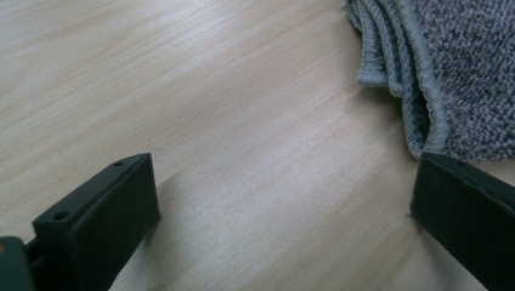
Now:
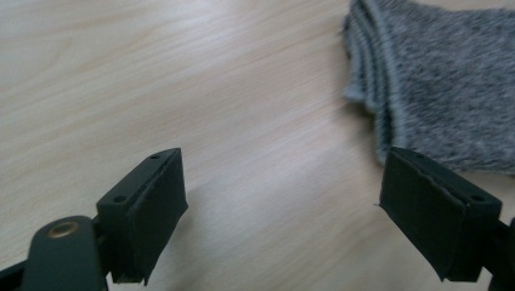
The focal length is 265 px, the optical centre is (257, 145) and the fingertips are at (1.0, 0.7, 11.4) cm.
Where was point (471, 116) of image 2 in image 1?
out of view
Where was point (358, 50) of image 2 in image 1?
[370, 23]
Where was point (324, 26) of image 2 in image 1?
[324, 2]
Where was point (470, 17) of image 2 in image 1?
out of view
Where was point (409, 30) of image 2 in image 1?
out of view
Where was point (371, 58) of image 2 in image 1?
[388, 30]
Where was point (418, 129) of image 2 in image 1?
[458, 110]
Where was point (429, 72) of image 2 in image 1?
[465, 37]
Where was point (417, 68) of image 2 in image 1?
[449, 34]
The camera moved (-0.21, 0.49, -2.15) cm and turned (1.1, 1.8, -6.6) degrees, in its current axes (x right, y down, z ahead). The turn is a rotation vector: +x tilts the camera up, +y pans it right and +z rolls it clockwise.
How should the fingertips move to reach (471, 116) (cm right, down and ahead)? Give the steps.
In image 1: out of view, so can't triangulate
Depth: about 11.8 cm
Right of the camera: about 9.7 cm
Down from the camera: about -1.3 cm
Offset = (right, down, depth) - fingertips = (9.7, -1.3, 11.8) - (1.0, 0.7, 11.4) = (8.7, -2.0, 0.4) cm
Is that point where the fingertips would close? no
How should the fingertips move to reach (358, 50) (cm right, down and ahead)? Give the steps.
In image 1: (370, 23)
Lens distortion: small
Corrected for the turn = (370, 23) rotated by (-1.1, -1.8, 6.6) degrees = (372, 44)
Parallax in x = 372 - 358 = 14 px
Pixels from centre = 372 - 257 = 115 px
Depth = (focal length * move right - pixels from centre * move ahead) / parallax = (265 * (-0.21) - 115 * (-2.15)) / 14 = (-55.65 - (-247.25)) / 14 = 191.6 / 14 = 13.7 cm
Right of the camera = (x - centre x) * depth / focal length = (358 - 257) * 13.7 / 265 = 5.2 cm
Down from the camera = (y - centre y) * depth / focal length = (50 - 145) * 13.7 / 265 = -4.9 cm
Offset = (right, down, depth) - fingertips = (5.2, -4.9, 13.7) - (1.0, 0.7, 11.4) = (4.2, -5.6, 2.3) cm
Is that point where the fingertips would close? no
